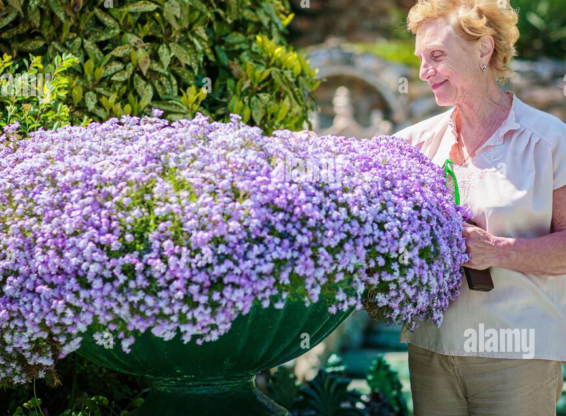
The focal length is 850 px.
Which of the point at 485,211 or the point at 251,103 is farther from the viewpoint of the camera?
the point at 251,103

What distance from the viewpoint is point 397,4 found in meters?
16.4

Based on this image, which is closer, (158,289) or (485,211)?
(158,289)

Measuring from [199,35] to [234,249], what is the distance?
4.95 feet

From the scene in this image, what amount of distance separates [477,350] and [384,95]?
9478mm

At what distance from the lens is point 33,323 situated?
1.93 meters

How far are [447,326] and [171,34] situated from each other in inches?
59.6

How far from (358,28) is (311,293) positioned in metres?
15.3

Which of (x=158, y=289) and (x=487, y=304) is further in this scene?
(x=487, y=304)

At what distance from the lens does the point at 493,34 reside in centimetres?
251

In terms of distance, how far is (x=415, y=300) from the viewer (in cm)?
213

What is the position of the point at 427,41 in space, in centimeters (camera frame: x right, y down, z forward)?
(42, -49, 248)

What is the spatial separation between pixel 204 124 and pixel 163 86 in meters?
0.96

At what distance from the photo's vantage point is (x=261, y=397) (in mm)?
2436

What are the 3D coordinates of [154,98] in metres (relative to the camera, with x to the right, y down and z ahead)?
(-0.48, -0.41, 3.20)

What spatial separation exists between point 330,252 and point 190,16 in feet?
5.04

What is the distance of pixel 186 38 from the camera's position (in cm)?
319

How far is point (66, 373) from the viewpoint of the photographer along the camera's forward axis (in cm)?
310

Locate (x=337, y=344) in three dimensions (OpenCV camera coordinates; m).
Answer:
(0.46, 1.16, 7.23)

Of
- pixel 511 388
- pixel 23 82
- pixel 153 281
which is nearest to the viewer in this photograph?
pixel 153 281

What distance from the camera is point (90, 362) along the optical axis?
307cm

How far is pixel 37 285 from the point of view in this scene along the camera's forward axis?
6.36 ft

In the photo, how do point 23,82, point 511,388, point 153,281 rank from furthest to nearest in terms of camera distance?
point 23,82 > point 511,388 > point 153,281
